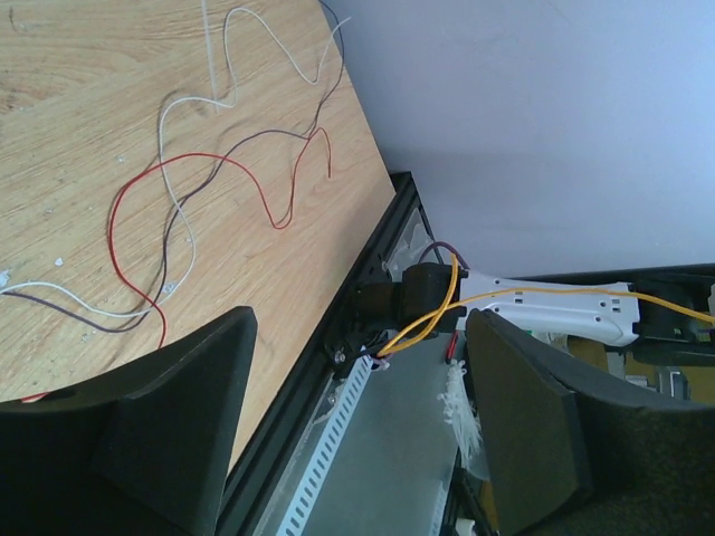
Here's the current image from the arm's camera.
When you look at this picture and think about how far things are from the camera, which would you say is nearer, the spot at pixel 323,428 or the spot at pixel 25,383? Answer in a sentence.
Answer:
The nearer one is the spot at pixel 25,383.
What's the z-distance of the spot at pixel 241,491 from the camera? Answer in a sentence.
Answer:
I'd say 406 millimeters.
Let me know the depth of the spot at pixel 469,135. Answer in a sentence.
Answer:
It's 726 millimeters away.
From the viewpoint of this shot, is the spot at pixel 652,195 under 1100 millimeters away? (Y/N)
Answer:
Y.
Depth reading at the spot at pixel 625,166? Tell me briefly.
Answer:
Depth: 670 millimeters.
Let me know the depth of the spot at pixel 558,166. Tell me briefly.
Answer:
About 707 millimeters.
How long would a straight line from the spot at pixel 558,166 to the spot at pixel 241,491 be? Tell me briefly.
Answer:
Just about 647 millimeters.
